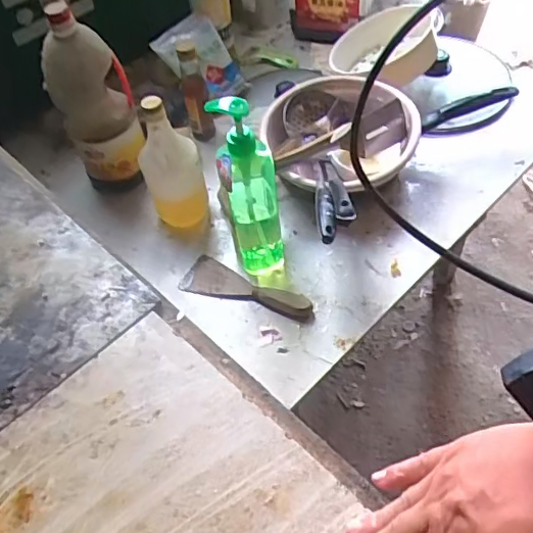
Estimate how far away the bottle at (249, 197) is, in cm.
74.9
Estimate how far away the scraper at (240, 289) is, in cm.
79.7
